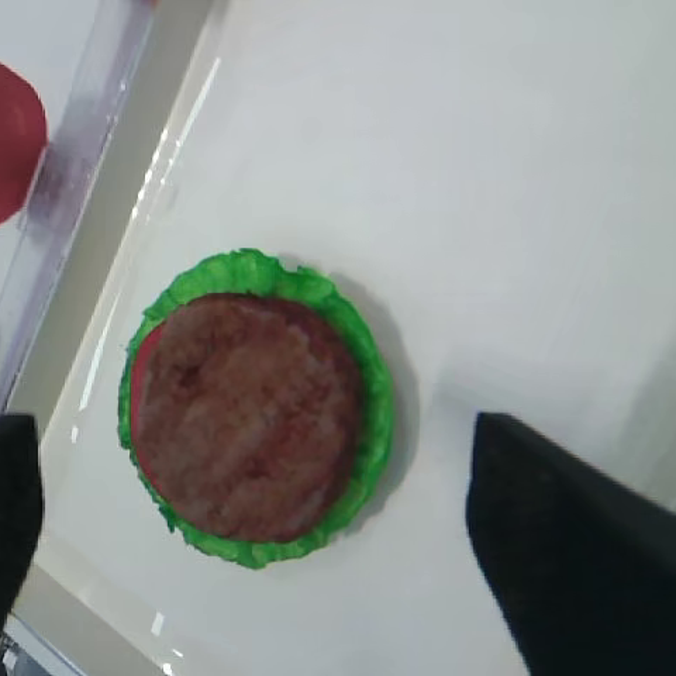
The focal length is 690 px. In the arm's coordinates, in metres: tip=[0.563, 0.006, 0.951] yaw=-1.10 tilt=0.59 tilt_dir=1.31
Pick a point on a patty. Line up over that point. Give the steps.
Patty: pixel (248, 416)
Spot straight below the gripper: (429, 384)
Error right in the picture ≈ -0.055 m
Error up in the picture ≈ -0.010 m
Picture right, in the arm's axes = (cos(yaw), sin(yaw)) = (cos(-1.10), sin(-1.10)) = (0.454, -0.891)
Picture up, in the arm's axes = (-sin(yaw), cos(yaw)) = (0.891, 0.454)
Move = error right × picture right + error up × picture up = -0.055 × (0.454, -0.891) + (-0.010) × (0.891, 0.454) = (-0.034, 0.044) m
New position = tip + move = (0.563, 0.006) + (-0.034, 0.044) = (0.529, 0.050) m
Distance to move = √((-0.034)² + 0.044²) = 0.056 m
Already lined up (within 0.02 m)? 0.056 ≥ 0.02, so no
